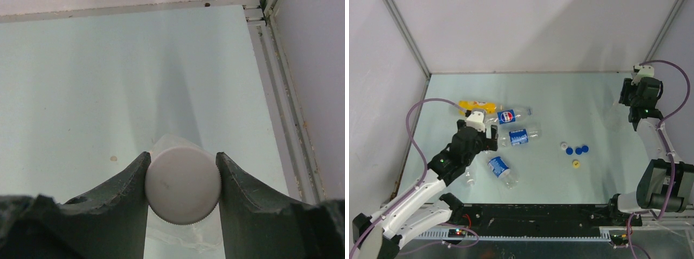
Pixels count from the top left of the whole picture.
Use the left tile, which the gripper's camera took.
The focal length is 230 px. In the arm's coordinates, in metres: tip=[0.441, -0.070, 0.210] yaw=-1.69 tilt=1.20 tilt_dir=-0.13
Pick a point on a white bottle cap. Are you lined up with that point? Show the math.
White bottle cap: at (183, 186)
Spot straight below the gripper: (183, 157)
Error right in the image ≈ 0.000 m
Error up in the image ≈ -0.021 m
Image right, in the arm's axes = (cos(yaw), sin(yaw)) = (cos(-1.69), sin(-1.69)) = (-0.119, -0.993)
Image up, in the arm's axes = (-sin(yaw), cos(yaw)) = (0.993, -0.119)
Move = error right · image right + error up · image up = 0.000 · (-0.119, -0.993) + (-0.021) · (0.993, -0.119) = (-0.021, 0.002) m
Goal = tip + move = (0.441, -0.070) + (-0.021, 0.002) = (0.420, -0.068) m
Length of the move = √((-0.021)² + 0.002²) = 0.021 m
Lined up (within 0.02 m)? 0.021 ≥ 0.02, so no
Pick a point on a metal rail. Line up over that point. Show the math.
Metal rail: at (283, 108)
Spot straight below the gripper: (183, 157)
Error right in the image ≈ 0.178 m
Error up in the image ≈ 0.133 m
Image right, in the arm's axes = (cos(yaw), sin(yaw)) = (cos(-1.69), sin(-1.69)) = (-0.119, -0.993)
Image up, in the arm's axes = (-sin(yaw), cos(yaw)) = (0.993, -0.119)
Move = error right · image right + error up · image up = 0.178 · (-0.119, -0.993) + 0.133 · (0.993, -0.119) = (0.111, -0.193) m
Goal = tip + move = (0.441, -0.070) + (0.111, -0.193) = (0.552, -0.263) m
Length of the move = √(0.111² + (-0.193)²) = 0.223 m
Already lined up (within 0.02 m)? 0.223 ≥ 0.02, so no
